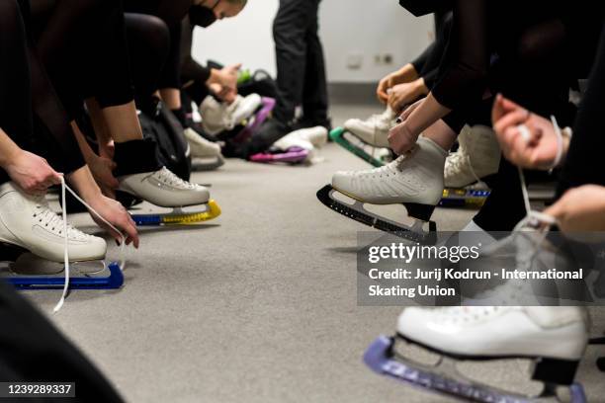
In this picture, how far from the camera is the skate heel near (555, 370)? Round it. 195 cm
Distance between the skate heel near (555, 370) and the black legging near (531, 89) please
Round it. 56 cm
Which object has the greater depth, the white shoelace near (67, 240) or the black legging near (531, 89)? the white shoelace
